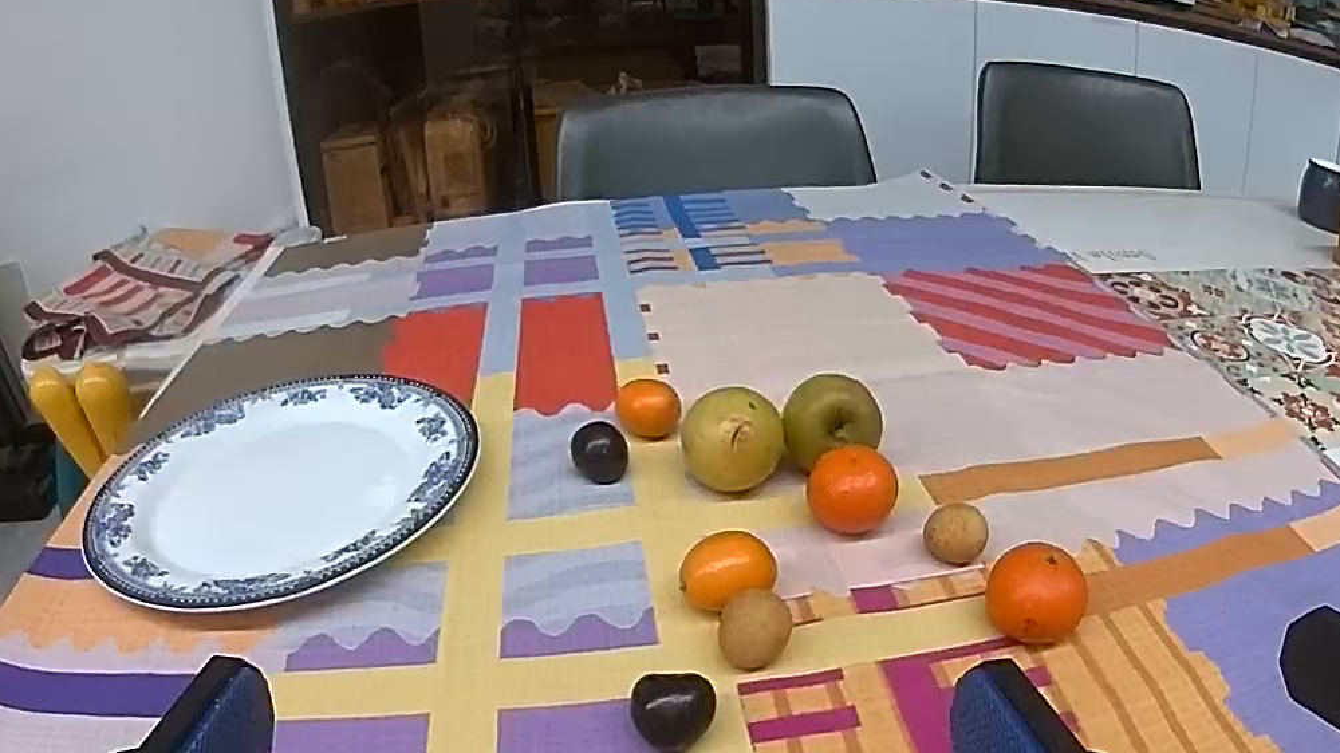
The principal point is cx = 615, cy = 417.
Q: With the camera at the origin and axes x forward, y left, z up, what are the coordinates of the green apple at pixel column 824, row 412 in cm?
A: [37.3, -9.9, 0.9]
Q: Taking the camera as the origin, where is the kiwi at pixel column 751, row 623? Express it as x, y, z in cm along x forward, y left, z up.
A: [28.5, -5.0, -6.8]
